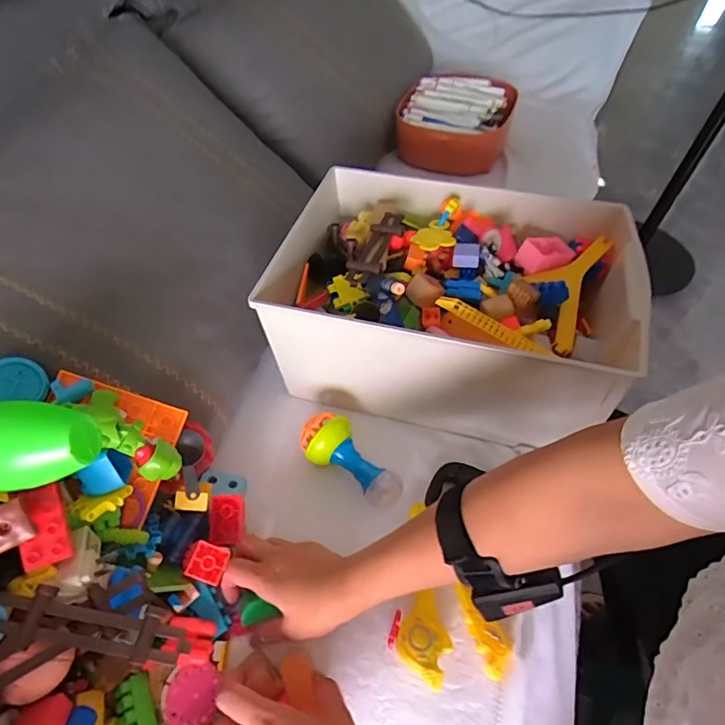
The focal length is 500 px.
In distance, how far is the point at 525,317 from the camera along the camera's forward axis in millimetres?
588

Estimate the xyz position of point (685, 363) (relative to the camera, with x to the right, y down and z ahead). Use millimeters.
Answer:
(891, 3, 1368)

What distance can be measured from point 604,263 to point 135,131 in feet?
2.038

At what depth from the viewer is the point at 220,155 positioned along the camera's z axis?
27.09 inches

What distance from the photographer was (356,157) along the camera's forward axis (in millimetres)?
1032

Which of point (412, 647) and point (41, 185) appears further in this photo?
point (41, 185)

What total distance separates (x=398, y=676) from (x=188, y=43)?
0.952 metres

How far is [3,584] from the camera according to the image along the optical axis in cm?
38.2

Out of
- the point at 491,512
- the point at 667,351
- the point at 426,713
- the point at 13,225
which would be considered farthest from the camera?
the point at 667,351

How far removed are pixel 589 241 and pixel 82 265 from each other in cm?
61.8

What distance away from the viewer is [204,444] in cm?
52.0

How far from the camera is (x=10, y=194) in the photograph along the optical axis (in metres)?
0.518

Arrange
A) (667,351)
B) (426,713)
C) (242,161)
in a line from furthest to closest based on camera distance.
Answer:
(667,351)
(242,161)
(426,713)

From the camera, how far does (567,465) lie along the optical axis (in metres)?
0.321

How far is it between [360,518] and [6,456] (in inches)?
12.94

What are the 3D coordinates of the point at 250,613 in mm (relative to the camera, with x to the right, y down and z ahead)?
(-104, 232, 459)

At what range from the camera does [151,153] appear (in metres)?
0.615

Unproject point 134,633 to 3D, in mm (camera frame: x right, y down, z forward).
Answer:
(-171, 203, 372)

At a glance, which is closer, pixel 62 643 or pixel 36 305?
pixel 62 643

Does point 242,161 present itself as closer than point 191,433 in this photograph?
No

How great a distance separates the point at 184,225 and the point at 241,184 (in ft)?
0.422

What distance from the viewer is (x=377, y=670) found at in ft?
1.511

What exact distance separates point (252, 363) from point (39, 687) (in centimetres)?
36.6
